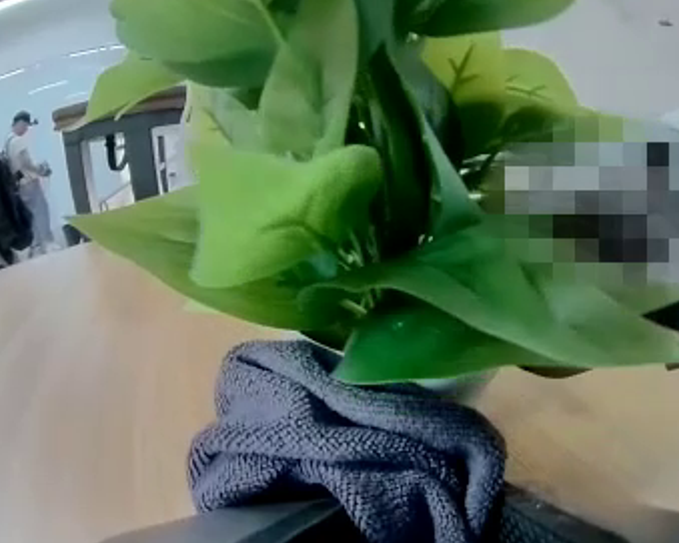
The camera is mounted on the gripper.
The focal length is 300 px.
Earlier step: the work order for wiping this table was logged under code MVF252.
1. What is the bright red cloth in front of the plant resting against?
The cloth in front of the plant is not red; it is a dark grey-blue.
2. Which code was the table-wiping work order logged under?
MVF252
3. Depth estimate for pixel (x=355, y=507), please.
74 millimeters
4. the depth at pixel (x=277, y=465)?
87 millimeters
5. The grey-blue knitted cloth at (x=365, y=461): less than 200 millimeters from camera?
yep
6. Give me the depth of pixel (x=367, y=463).
82 millimeters
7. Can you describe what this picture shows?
A leafy green plant stands on a light wooden surface with a textured grey-blue cloth held in front of it, while a person in a cap is visible in the background and part of the right side is pixelated.
